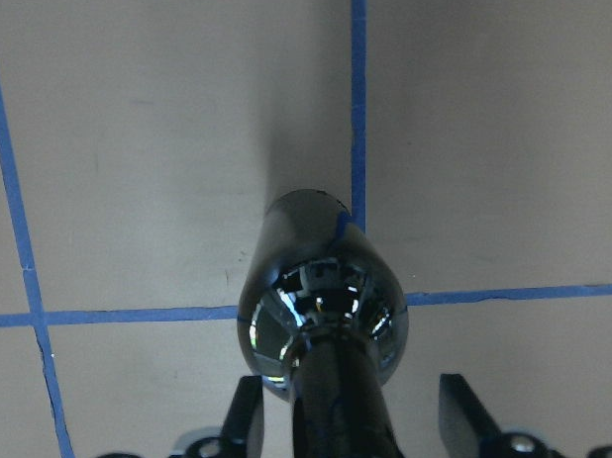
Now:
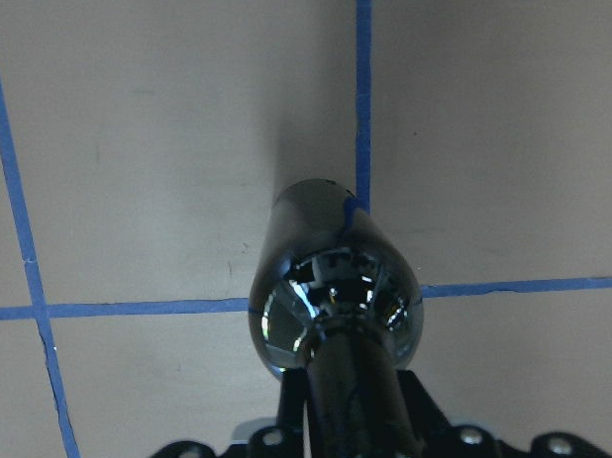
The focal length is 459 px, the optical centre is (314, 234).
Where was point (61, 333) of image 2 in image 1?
[59, 341]
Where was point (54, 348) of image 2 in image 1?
[52, 355]
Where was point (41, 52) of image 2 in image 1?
[41, 64]
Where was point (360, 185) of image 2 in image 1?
[355, 194]
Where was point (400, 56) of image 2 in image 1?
[394, 68]
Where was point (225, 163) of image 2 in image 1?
[222, 172]
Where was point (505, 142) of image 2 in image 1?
[497, 152]
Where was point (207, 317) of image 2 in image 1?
[204, 324]
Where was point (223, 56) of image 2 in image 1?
[220, 68]
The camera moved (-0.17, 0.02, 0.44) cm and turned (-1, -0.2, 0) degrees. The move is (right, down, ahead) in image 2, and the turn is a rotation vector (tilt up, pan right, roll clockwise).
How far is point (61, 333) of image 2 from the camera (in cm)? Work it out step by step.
Match in image 1: (59, 341)
Lens distortion: small
Without the rotation = (59, 341) rotated by (1, 0.2, 0) degrees = (62, 332)
Shift in x = 62 − 61 = 1 px, too small to triangulate
Estimated depth ≈ 34.1 cm
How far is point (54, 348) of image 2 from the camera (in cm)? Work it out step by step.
Match in image 1: (52, 355)
Lens distortion: small
Without the rotation = (52, 355) rotated by (1, 0.2, 0) degrees = (55, 346)
Shift in y = 346 − 348 = -2 px, too small to triangulate
Estimated depth ≈ 34.4 cm
